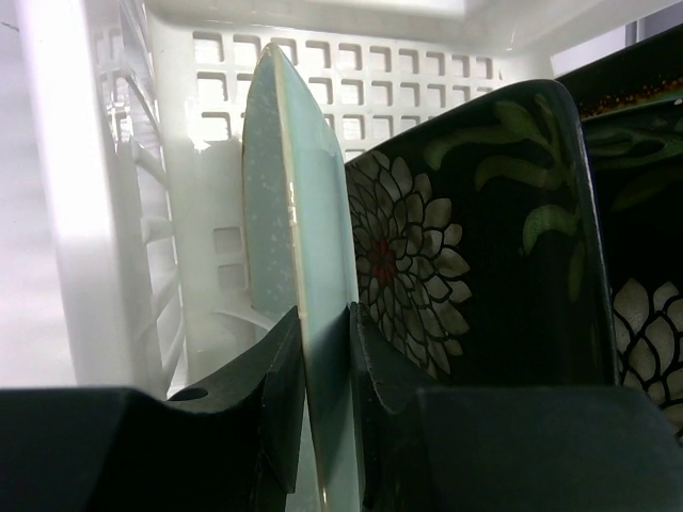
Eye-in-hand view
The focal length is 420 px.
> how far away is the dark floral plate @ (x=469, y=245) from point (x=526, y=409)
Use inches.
About 4.7 inches.
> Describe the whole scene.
A black gripper's two fingers are on either side of the edge of a pale blue-green dish standing upright in a white plastic rack with a grid of square holes. To the right stand dark dishes decorated with pale, many-petalled flowers and green leaves.
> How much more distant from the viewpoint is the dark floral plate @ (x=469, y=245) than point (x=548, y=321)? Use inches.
About 1.4 inches.
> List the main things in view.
White plastic rack, pale blue-green dish, dark floral dishes, black gripper
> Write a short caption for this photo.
Gripper at a pale dish in a white rack
